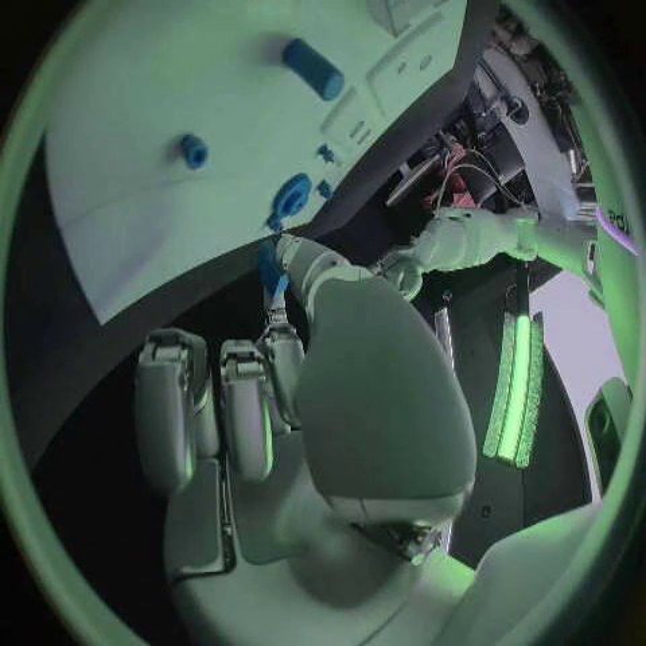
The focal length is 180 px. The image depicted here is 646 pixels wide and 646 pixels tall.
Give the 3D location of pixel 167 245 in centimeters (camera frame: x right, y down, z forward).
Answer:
(-13.3, -5.5, 12.3)

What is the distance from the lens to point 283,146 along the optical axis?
0.450ft

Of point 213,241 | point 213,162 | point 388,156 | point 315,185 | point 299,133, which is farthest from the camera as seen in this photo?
point 388,156

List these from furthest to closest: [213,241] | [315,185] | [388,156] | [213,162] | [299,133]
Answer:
[388,156]
[315,185]
[213,241]
[299,133]
[213,162]

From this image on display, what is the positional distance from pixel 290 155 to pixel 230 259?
0.500 feet

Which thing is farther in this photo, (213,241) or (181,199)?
(213,241)

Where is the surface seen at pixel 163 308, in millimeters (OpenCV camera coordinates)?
(-206, -15, 190)

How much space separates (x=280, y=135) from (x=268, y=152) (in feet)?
0.057

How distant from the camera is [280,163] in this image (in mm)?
159

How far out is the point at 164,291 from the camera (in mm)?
168

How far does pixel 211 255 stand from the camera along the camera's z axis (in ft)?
0.651

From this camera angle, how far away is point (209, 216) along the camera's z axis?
14.2 centimetres

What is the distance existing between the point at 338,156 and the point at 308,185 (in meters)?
0.064

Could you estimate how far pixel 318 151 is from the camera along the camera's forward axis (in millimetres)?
183

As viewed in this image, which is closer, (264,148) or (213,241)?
(264,148)

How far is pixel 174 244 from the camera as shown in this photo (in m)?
0.129

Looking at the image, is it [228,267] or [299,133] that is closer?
[299,133]

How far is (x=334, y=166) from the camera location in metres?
0.242

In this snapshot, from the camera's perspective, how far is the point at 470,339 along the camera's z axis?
183.6 cm

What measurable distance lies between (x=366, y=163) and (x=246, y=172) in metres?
0.295

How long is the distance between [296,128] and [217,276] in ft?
0.690

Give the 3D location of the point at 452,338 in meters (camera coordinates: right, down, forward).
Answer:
(1.852, 0.167, 2.085)

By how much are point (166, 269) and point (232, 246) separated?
0.319ft
